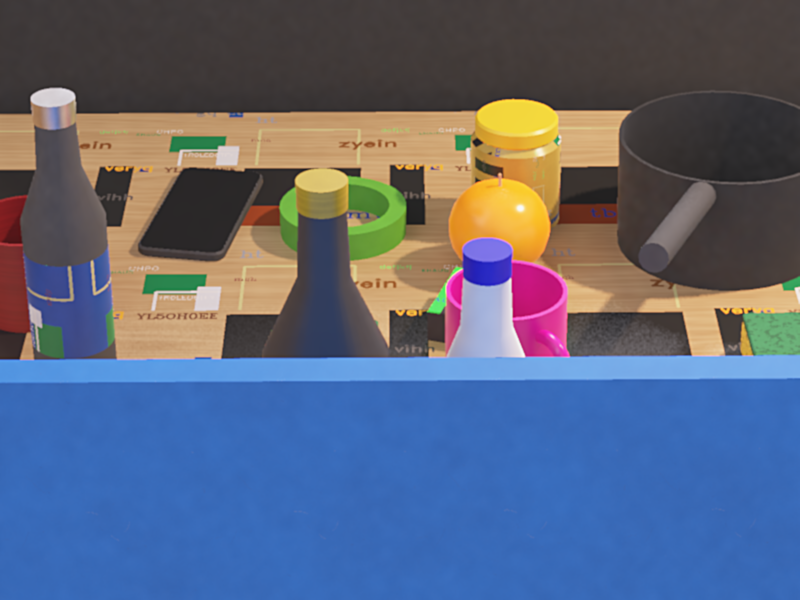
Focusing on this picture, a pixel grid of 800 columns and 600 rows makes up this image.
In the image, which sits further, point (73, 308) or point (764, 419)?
point (73, 308)

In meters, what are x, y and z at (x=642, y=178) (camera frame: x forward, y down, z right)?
(1.828, -0.095, 0.189)

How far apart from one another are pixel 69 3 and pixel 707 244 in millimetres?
643

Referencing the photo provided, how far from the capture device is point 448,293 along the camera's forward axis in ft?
5.442

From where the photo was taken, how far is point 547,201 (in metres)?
1.898

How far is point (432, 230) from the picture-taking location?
192.8cm

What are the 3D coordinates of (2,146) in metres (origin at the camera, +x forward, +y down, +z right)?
(2.068, -0.135, -0.350)

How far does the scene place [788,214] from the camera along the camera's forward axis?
1.815 meters

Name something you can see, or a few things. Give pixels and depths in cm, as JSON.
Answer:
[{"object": "jar", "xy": [519, 149], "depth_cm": 186.7}, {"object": "bottle", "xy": [65, 242], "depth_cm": 163.1}]

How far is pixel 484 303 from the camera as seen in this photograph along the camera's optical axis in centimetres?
141.8

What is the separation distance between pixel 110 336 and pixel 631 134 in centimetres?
47.9

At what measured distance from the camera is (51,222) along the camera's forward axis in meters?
1.627

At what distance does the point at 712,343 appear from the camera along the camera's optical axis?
176.9cm

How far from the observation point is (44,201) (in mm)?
1626

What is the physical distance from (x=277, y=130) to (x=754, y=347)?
1.861ft

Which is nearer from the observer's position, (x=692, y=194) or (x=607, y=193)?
(x=692, y=194)

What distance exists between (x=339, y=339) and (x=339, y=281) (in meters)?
0.034

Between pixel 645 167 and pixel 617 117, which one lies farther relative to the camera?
pixel 617 117
